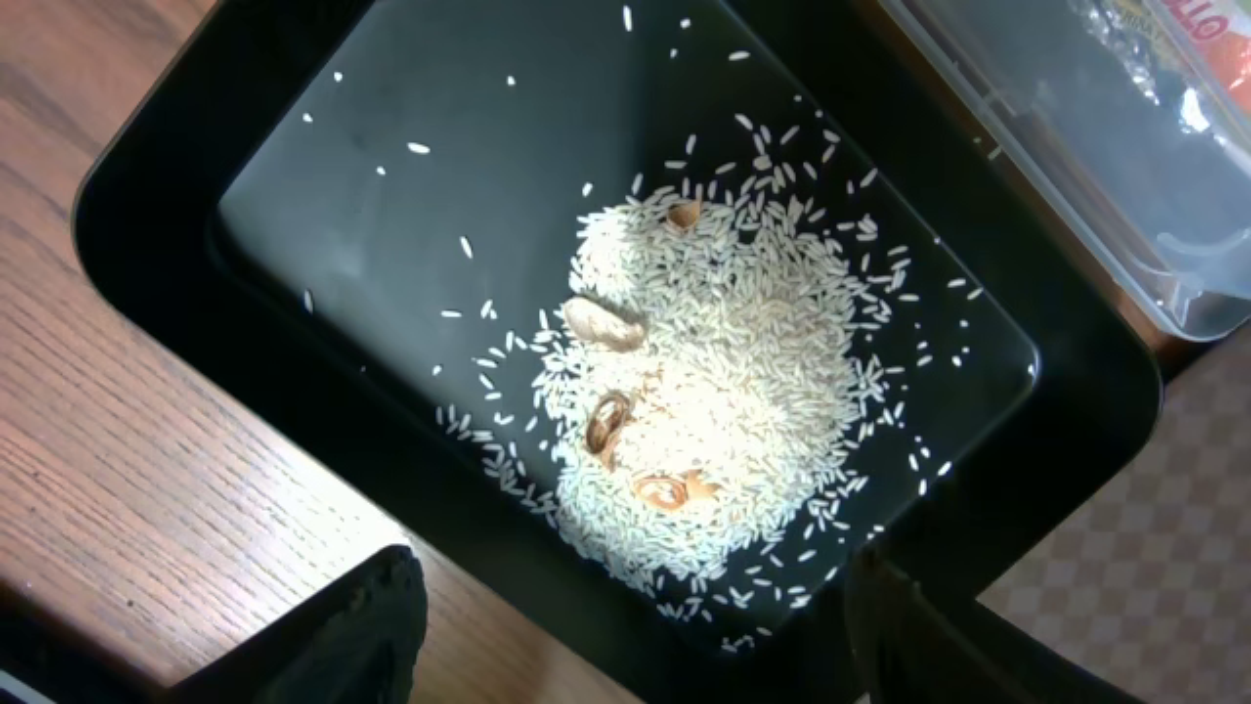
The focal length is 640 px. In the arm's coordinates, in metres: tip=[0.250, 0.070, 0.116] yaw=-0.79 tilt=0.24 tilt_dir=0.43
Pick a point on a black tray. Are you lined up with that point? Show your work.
Black tray: at (1040, 437)
Spot straight below the gripper: (597, 371)
Error right in the image: about 0.155 m
Error up in the image: about -0.023 m
Image right, in the arm's axes = (cos(yaw), sin(yaw)) = (cos(-0.79), sin(-0.79)) = (0.704, -0.710)
Image up, in the arm's axes = (-sin(yaw), cos(yaw)) = (0.710, 0.704)
Move = error right * image right + error up * image up = 0.155 * (0.704, -0.710) + (-0.023) * (0.710, 0.704) = (0.093, -0.126) m
Target = tip + move = (0.250, 0.070) + (0.093, -0.126) = (0.343, -0.056) m
Length of the move = sqrt(0.093^2 + (-0.126)^2) = 0.157 m
Lined up (within 0.02 m)? 0.157 >= 0.02, so no
